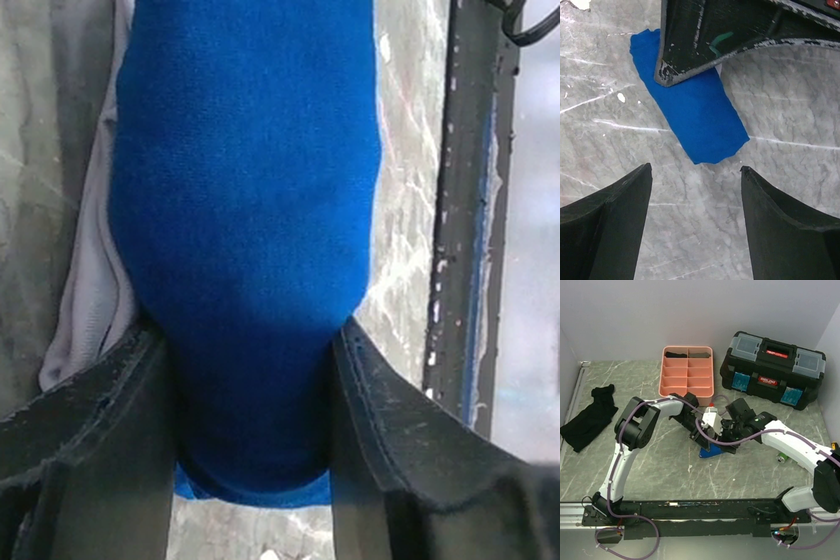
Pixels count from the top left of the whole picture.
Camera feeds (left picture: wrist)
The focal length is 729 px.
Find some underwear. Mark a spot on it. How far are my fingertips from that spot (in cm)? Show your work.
Where the fingertips would meet: pixel (255, 325), depth ~ 14.9 cm
Underwear: pixel (247, 135), depth ~ 11.7 cm
Ahead = object depth - fingertip depth = 11.7 - 14.9 = -3.2 cm
Right of the fingertips ~ 0.0 cm
Down from the fingertips ~ -3.4 cm
Total distance = sqrt(ahead**2 + right**2 + down**2) = sqrt((-3.2)**2 + 0.0**2 + (-3.4)**2) = 4.7 cm
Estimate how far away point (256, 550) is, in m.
0.20
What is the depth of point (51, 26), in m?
0.12
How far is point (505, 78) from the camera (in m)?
0.41
